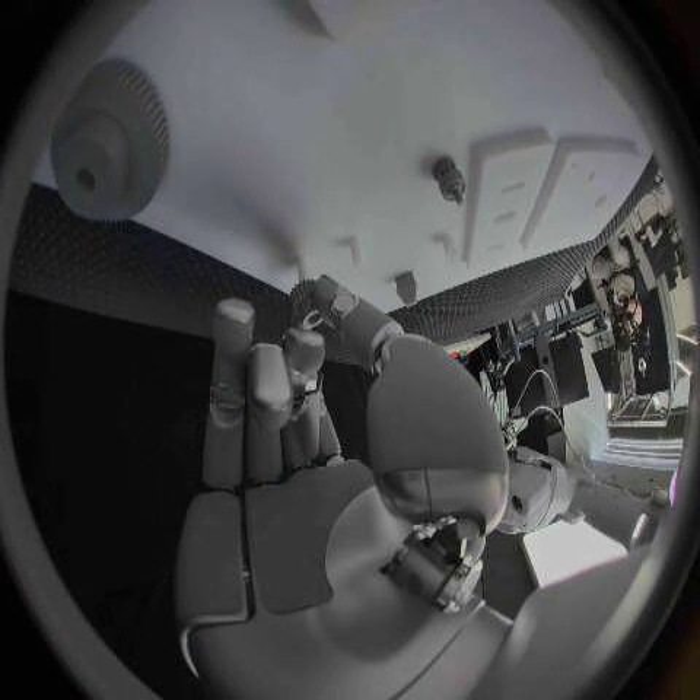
Which would the camera see as farther away: the surface at column 258, row 239 or the surface at column 476, row 285? -> the surface at column 476, row 285
Nearer to camera: the surface at column 274, row 226, or the surface at column 274, row 289? -> the surface at column 274, row 226
What is the depth value of the surface at column 267, row 336 (cm)? -> around 26.9cm
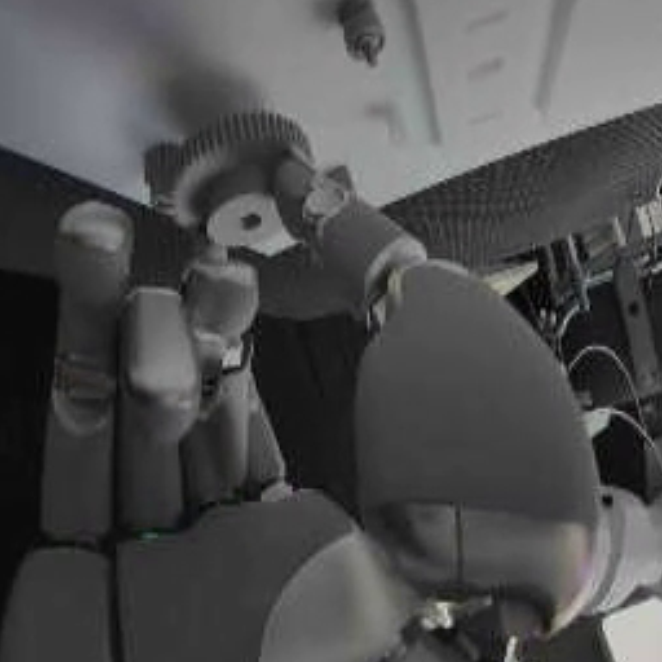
Which would the camera see as farther away: the surface at column 402, row 166 or the surface at column 497, row 71? -> the surface at column 402, row 166
Nearer to camera: the surface at column 140, row 32, or the surface at column 171, row 94? -> the surface at column 140, row 32
What is the depth value of the surface at column 246, row 200 (cm)? -> around 11.8cm
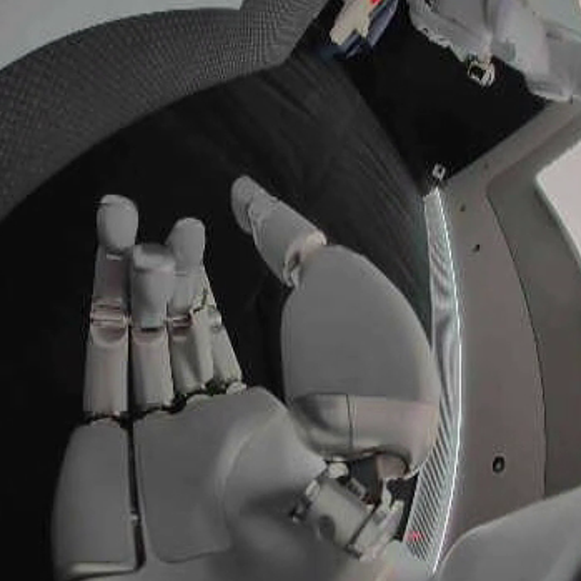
Which would the camera see as farther away: the surface at column 198, row 69 or the surface at column 139, row 75? -> the surface at column 198, row 69
Nearer to camera: the surface at column 243, row 32, or the surface at column 104, row 125? -> the surface at column 104, row 125
What is the depth value of the surface at column 129, row 99 (cm)? -> around 19.6cm
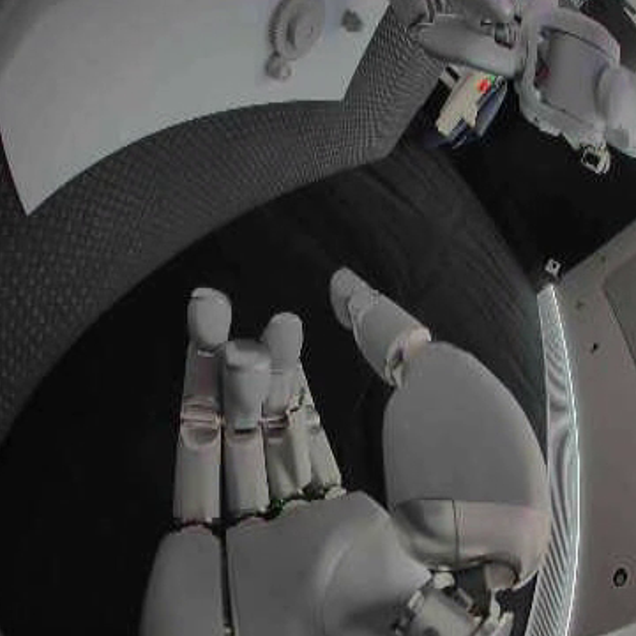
Which would the camera see as farther away: the surface at column 181, row 166 or the surface at column 287, row 110? -> the surface at column 287, row 110
Nearer to camera: the surface at column 188, row 149, or the surface at column 207, row 204? -> the surface at column 188, row 149
What is the depth value of the surface at column 235, row 154 (cm)? -> around 25.8cm
